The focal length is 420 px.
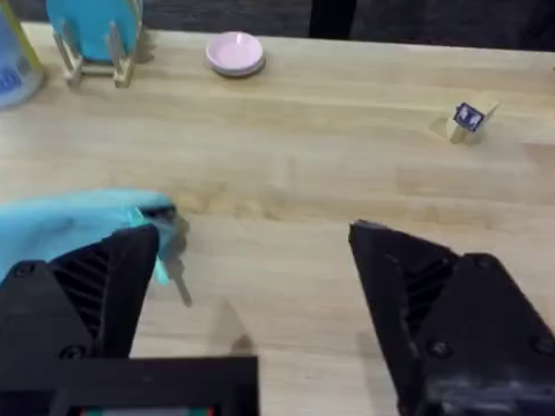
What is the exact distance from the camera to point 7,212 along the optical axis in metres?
0.347

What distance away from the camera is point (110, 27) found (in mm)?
519

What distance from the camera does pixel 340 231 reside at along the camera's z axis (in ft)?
1.509

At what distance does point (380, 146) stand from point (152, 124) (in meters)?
0.287

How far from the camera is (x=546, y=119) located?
557 millimetres

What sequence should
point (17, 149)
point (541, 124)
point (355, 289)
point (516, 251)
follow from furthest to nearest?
point (541, 124)
point (17, 149)
point (516, 251)
point (355, 289)

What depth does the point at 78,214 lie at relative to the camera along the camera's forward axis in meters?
0.352

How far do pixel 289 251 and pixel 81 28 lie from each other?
40.0 cm

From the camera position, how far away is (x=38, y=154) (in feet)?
1.632

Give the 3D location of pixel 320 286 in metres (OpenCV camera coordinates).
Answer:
(0.043, 0.078, 0.427)

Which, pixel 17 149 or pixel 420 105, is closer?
pixel 17 149

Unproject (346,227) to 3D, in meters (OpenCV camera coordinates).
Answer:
(0.074, 0.021, 0.464)

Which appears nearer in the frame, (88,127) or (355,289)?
(355,289)

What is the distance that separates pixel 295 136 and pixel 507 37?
6.196ft

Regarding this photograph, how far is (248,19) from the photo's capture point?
201.5cm

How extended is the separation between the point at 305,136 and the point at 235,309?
23.3cm

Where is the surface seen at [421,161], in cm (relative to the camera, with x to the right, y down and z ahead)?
(17.0, -5.6, 51.4)

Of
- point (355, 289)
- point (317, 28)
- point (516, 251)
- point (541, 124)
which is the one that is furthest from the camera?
point (317, 28)

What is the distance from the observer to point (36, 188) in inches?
18.58

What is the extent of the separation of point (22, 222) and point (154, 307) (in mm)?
143

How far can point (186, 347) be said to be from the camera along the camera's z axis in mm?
392

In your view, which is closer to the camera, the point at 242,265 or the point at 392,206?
the point at 242,265

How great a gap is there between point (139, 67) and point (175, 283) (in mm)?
331
